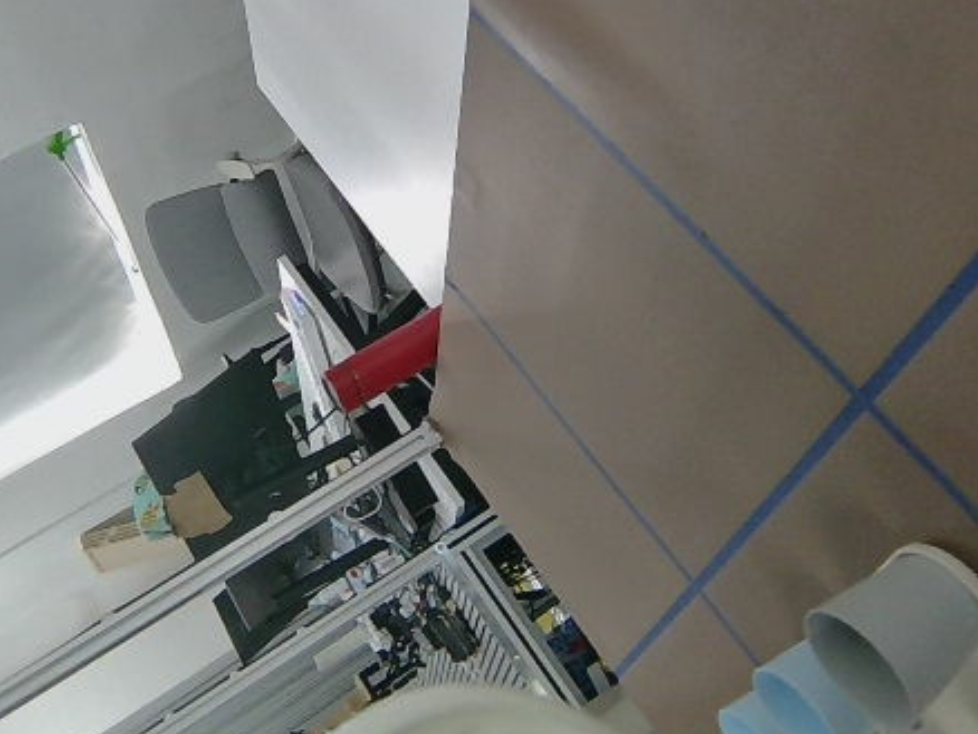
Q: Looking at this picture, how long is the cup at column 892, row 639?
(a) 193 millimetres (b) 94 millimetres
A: b
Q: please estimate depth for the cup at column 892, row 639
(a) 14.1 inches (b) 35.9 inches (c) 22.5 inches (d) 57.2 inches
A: c
